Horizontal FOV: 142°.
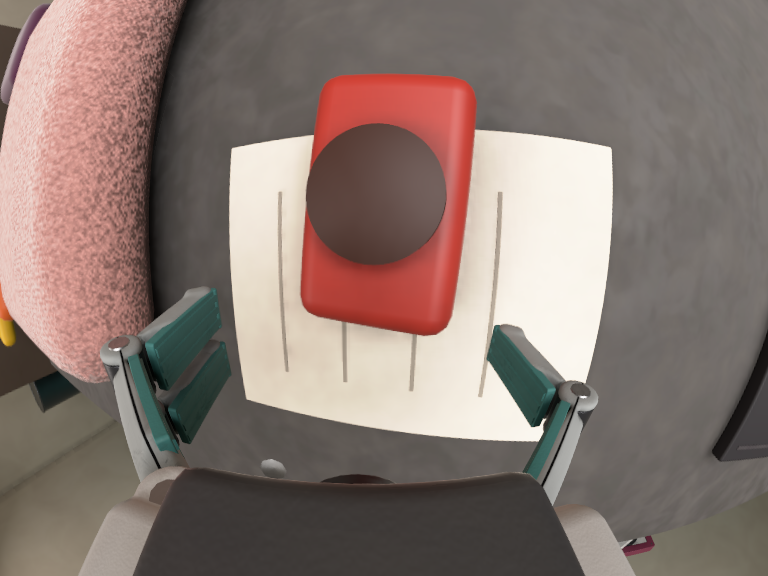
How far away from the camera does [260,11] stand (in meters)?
0.183

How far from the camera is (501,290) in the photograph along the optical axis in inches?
7.40

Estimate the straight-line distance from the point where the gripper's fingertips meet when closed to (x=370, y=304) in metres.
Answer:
0.021

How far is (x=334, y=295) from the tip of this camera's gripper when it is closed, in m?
0.029

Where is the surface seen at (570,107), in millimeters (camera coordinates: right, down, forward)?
(123, -120, 155)

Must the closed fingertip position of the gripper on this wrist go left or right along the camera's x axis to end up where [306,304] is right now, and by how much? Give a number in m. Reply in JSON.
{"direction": "left", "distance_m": 0.028}

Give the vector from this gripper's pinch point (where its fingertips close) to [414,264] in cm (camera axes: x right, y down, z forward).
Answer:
(2.5, -3.3, 0.6)

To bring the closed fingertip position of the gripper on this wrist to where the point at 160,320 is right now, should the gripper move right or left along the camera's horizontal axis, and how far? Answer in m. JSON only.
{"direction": "left", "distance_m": 0.063}

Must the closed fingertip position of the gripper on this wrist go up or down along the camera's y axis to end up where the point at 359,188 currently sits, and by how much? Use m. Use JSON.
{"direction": "up", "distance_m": 0.062}

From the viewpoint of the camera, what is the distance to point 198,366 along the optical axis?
10.6 centimetres

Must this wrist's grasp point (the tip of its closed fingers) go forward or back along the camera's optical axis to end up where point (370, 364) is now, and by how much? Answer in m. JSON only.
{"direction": "forward", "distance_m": 0.088}

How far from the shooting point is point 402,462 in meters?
0.234

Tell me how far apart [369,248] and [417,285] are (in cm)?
2.9

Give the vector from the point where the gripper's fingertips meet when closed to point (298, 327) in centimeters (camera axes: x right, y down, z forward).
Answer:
(-5.3, 0.7, 9.5)

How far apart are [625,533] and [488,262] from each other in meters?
0.375

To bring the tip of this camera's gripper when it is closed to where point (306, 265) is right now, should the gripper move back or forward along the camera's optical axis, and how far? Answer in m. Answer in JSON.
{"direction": "forward", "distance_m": 0.019}

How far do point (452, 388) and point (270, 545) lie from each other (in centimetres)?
20.9

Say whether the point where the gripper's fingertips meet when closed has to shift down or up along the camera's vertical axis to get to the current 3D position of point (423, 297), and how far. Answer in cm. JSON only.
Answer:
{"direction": "up", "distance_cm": 1.8}

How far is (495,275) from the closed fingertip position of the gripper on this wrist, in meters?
0.103

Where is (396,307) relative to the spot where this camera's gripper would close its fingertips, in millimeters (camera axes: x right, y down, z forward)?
(17, -14, 12)
